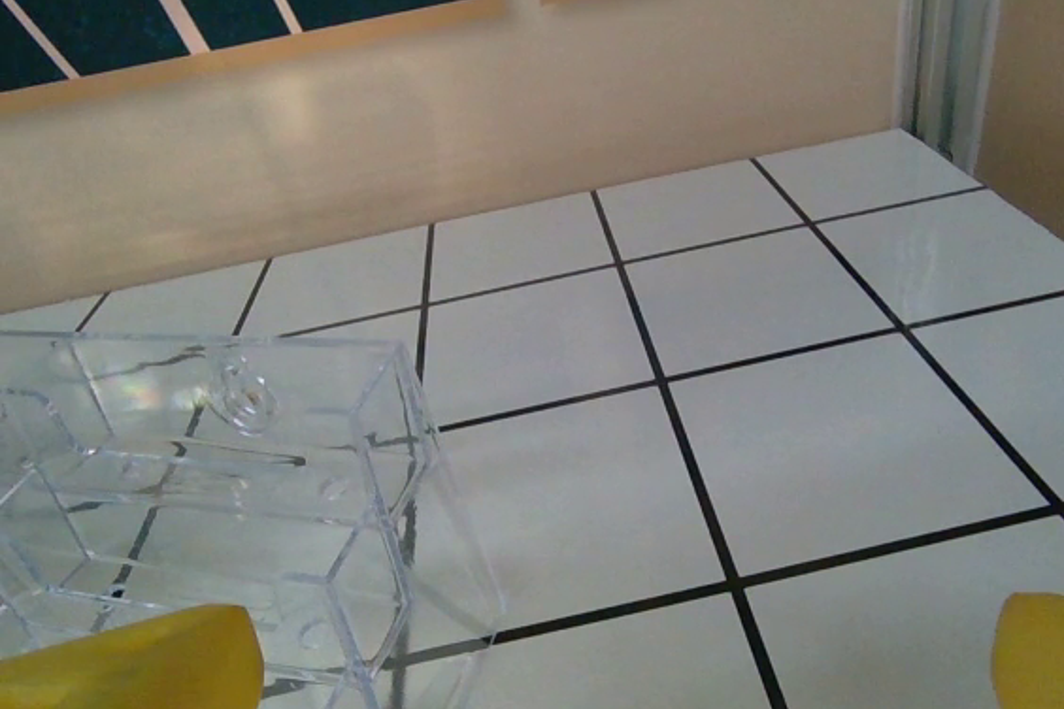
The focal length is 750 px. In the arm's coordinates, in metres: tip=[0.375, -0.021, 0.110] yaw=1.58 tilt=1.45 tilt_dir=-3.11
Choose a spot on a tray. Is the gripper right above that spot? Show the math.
Tray: pixel (210, 510)
Going straight down, the gripper lands: below the picture
Offset right in the picture ~ -0.166 m
Offset up in the picture ~ 0.141 m
Picture right, in the arm's axes = (cos(yaw), sin(yaw)) = (cos(1.58), sin(1.58)) = (-0.009, 1.000)
Picture up, in the arm's axes = (-sin(yaw), cos(yaw)) = (-1.000, -0.009)
Move = offset right * picture right + offset up * picture up = -0.166 * (-0.009, 1.000) + 0.141 * (-1.000, -0.009) = (-0.140, -0.167) m
New position = tip + move = (0.375, -0.021) + (-0.140, -0.167) = (0.235, -0.188) m
Length of the move = sqrt((-0.140)**2 + (-0.167)**2) = 0.218 m
Lined up (within 0.02 m)? 0.218 >= 0.02, so no
